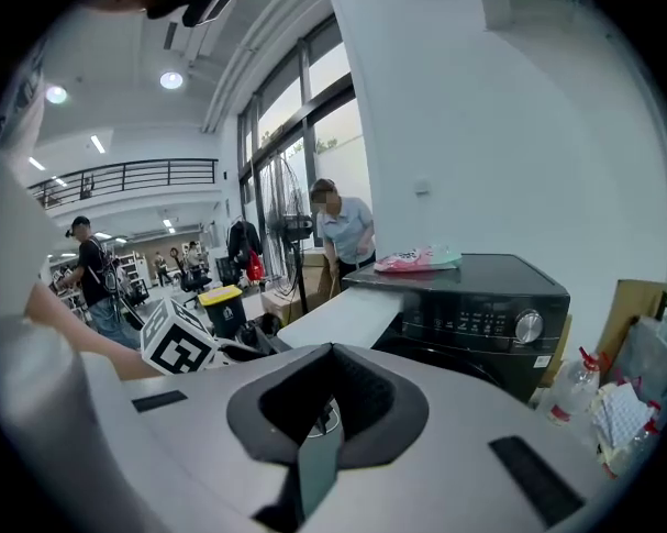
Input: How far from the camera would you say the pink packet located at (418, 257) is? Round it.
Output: It's 0.5 metres away.
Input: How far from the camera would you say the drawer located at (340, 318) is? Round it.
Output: It's 0.4 metres away.
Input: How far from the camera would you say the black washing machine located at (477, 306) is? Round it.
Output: It's 0.3 metres away.
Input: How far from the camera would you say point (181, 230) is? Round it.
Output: It's 3.8 metres away.
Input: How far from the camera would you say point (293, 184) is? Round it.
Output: It's 2.2 metres away.
